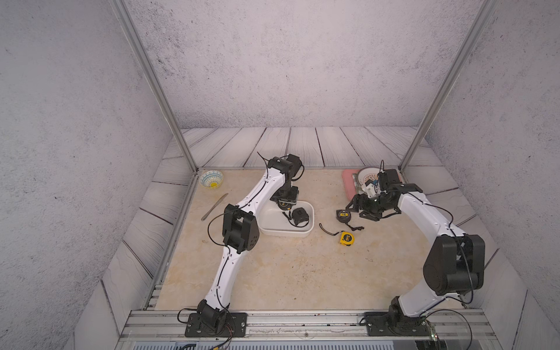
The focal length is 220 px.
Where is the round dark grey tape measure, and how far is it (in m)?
(344, 216), 0.993 m
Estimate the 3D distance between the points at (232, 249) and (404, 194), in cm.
51.3
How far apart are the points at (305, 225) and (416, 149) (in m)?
0.709
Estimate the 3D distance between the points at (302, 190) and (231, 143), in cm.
44.3
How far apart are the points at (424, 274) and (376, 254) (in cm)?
42.0
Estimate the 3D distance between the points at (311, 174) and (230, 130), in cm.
48.2
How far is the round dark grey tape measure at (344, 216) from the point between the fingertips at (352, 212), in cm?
11.4
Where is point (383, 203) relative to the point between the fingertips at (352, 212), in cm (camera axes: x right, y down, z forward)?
5.9, -4.9, -14.8
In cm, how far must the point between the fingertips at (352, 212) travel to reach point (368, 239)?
17.2
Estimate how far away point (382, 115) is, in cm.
103.8
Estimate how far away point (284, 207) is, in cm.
93.1
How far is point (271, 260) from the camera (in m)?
0.897
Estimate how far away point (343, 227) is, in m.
0.993
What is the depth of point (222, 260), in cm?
64.1
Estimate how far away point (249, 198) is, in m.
0.629
